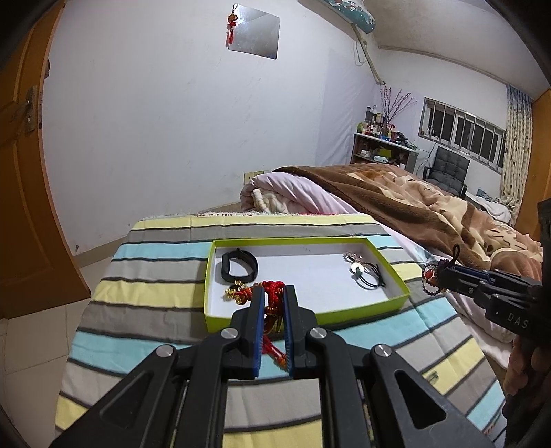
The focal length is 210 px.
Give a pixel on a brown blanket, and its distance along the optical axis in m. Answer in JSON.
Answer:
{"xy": [395, 200], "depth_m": 0.682}

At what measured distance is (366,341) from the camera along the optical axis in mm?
223

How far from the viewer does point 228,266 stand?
0.999ft

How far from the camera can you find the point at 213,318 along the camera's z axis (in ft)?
0.670

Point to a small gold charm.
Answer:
(236,292)

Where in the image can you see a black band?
(239, 265)

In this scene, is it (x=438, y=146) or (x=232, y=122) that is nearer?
(x=232, y=122)

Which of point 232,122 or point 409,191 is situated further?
point 232,122

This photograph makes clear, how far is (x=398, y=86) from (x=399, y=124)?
535 millimetres

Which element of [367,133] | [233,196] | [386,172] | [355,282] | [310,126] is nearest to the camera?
[355,282]

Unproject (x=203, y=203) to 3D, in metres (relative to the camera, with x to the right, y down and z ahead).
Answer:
(-0.458, -0.227, 1.354)

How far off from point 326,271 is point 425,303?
0.605 feet

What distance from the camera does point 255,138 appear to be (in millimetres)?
1369

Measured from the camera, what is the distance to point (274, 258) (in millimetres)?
350

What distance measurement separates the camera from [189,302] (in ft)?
0.840

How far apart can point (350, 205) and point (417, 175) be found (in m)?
2.154

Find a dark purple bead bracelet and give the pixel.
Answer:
[430,278]

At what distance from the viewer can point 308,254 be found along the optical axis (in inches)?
14.36

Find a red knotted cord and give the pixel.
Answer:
(273, 288)

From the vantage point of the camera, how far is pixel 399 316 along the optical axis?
0.839ft

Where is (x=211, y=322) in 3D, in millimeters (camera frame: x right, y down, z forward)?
(-64, 91, 207)

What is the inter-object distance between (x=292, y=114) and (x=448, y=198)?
126.0 cm

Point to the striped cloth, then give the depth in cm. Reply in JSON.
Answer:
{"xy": [155, 275], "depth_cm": 28.5}
